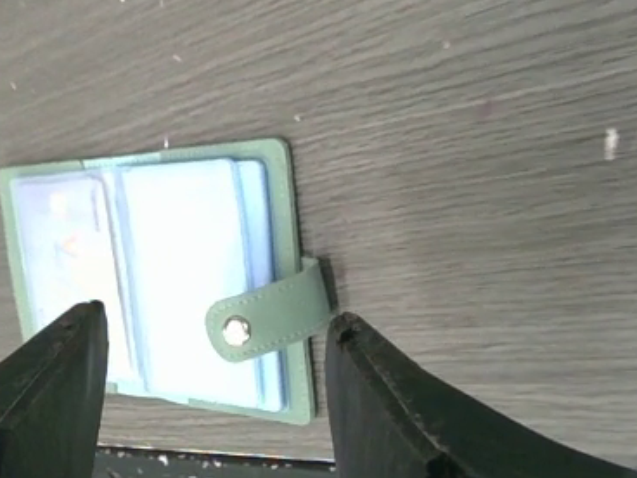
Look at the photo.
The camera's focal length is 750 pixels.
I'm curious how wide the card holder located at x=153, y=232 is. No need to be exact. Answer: 4 inches.
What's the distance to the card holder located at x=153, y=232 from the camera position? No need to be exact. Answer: 12 inches.
